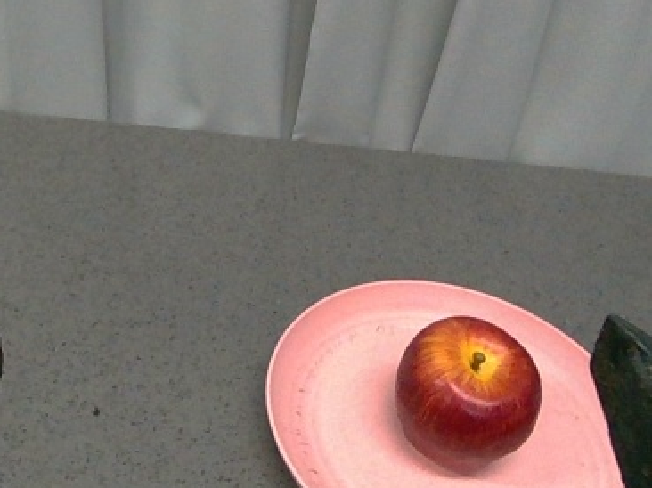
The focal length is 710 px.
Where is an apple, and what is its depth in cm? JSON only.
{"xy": [469, 387], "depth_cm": 38.4}
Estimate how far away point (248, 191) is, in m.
0.67
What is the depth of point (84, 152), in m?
0.71
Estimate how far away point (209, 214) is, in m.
0.63
